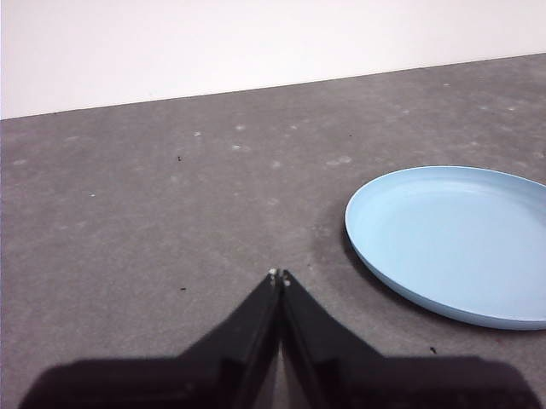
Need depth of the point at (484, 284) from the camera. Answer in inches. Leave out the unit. 11.2
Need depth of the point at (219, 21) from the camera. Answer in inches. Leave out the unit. 26.9
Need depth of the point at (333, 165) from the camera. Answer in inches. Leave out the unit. 18.4
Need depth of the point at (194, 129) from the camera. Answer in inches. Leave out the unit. 23.2
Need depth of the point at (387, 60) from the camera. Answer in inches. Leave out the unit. 31.0
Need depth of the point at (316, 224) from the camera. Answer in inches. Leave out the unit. 14.4
